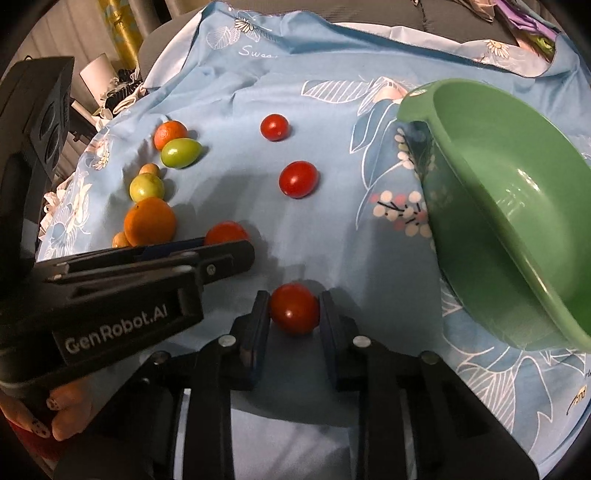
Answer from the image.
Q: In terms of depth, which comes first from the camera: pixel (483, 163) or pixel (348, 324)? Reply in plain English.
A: Of the two, pixel (483, 163) and pixel (348, 324), the one nearest the camera is pixel (348, 324).
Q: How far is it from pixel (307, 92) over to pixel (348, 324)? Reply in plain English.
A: The real-world distance between pixel (307, 92) and pixel (348, 324) is approximately 22.6 cm.
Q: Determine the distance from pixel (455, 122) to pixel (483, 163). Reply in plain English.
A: The actual distance between pixel (455, 122) and pixel (483, 163) is close to 5.4 cm.
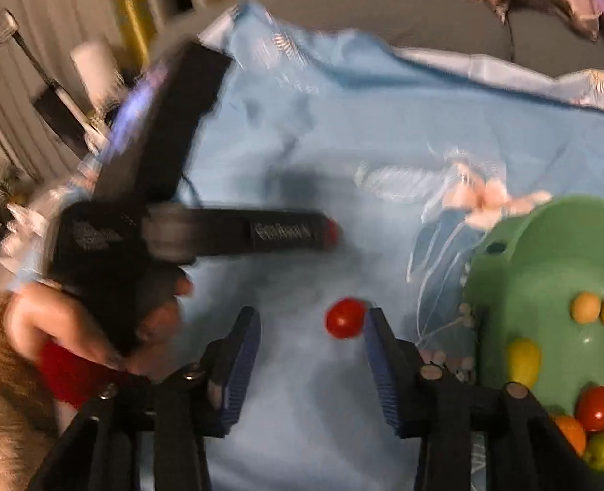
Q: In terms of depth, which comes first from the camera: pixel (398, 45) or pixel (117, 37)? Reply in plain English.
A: Of the two, pixel (398, 45) and pixel (117, 37), the one nearest the camera is pixel (398, 45).
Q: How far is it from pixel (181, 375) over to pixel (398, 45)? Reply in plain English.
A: The real-world distance between pixel (181, 375) and pixel (398, 45) is approximately 51.4 cm.
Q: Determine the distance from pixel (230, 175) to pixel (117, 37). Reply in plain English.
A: The actual distance between pixel (230, 175) and pixel (117, 37) is close to 119.3 cm.
